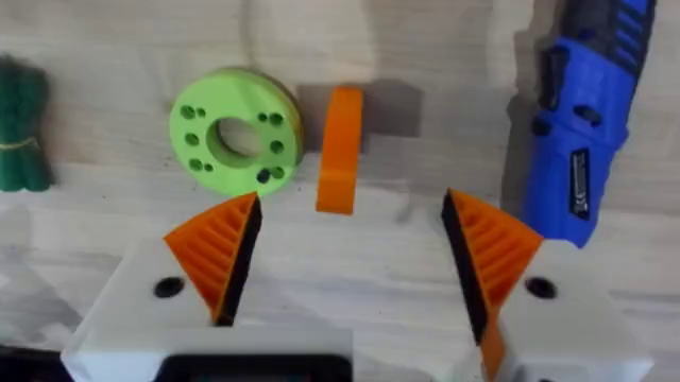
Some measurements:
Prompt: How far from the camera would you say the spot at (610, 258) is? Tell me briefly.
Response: Depth: 0.316 m.

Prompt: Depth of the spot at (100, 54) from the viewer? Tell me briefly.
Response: About 0.256 m from the camera.

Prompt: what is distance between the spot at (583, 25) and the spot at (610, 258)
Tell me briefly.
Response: approx 0.205 m

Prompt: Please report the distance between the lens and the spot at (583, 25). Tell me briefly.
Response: Somewhere near 0.200 m.

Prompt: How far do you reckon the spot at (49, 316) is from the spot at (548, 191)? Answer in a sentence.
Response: I'd say 0.475 m.

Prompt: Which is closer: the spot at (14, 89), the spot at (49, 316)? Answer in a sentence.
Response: The spot at (14, 89) is closest.

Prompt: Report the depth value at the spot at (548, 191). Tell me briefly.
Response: Roughly 0.244 m.

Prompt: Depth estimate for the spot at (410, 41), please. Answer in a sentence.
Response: I'd say 0.240 m.

